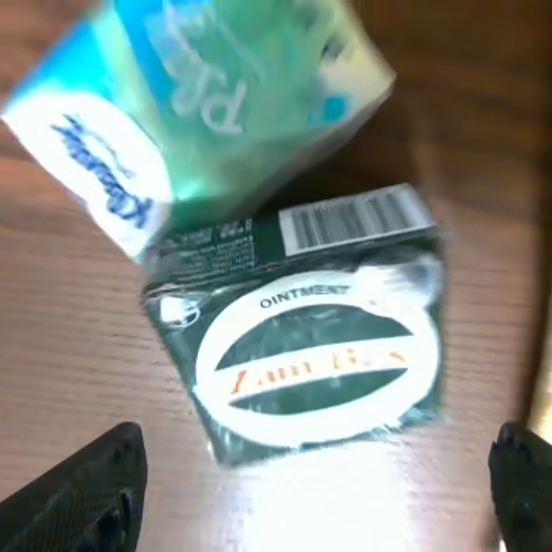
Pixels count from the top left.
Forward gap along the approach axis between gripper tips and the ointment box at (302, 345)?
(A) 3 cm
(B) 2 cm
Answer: (A)
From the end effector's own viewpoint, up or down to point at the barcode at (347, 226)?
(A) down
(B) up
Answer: (B)
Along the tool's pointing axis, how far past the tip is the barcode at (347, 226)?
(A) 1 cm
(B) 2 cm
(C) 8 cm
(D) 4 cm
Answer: (D)
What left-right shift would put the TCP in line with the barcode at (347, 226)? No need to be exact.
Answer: 1 cm right.
